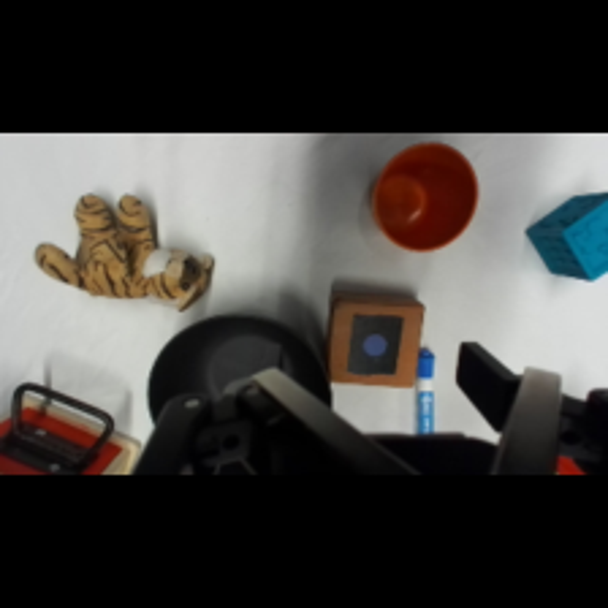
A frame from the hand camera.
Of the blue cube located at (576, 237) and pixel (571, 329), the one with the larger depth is pixel (571, 329).
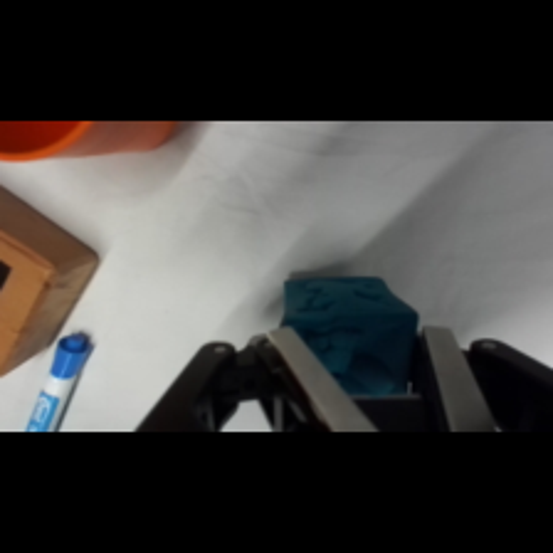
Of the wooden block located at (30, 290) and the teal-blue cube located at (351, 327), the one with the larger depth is the wooden block.
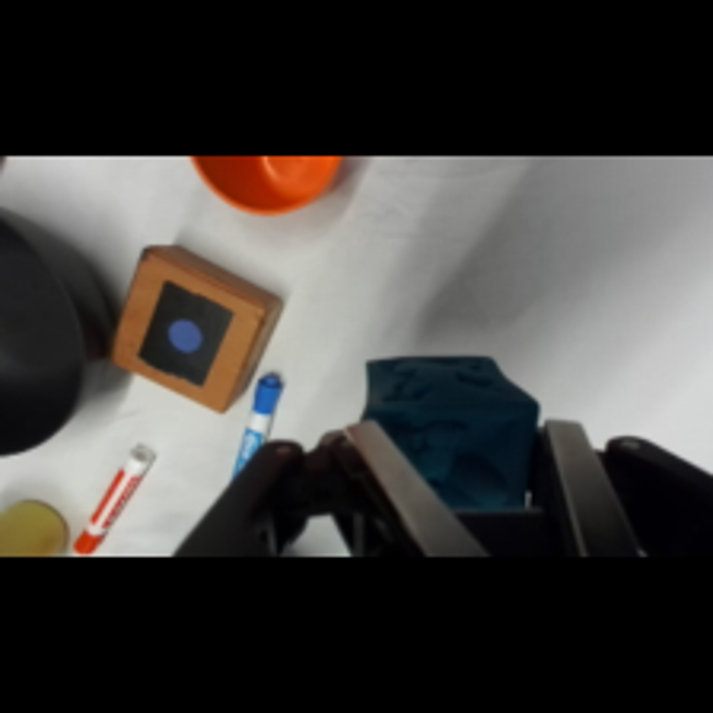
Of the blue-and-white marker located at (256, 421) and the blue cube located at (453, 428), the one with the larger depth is the blue-and-white marker.
